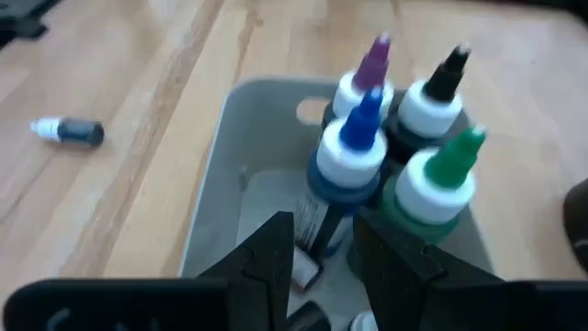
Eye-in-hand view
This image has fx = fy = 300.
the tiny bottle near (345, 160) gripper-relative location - 0.9 cm to the right, 1.7 cm up, 1.4 cm forward
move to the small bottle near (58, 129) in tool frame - 18.4 cm to the left, 0.7 cm up, 11.5 cm forward
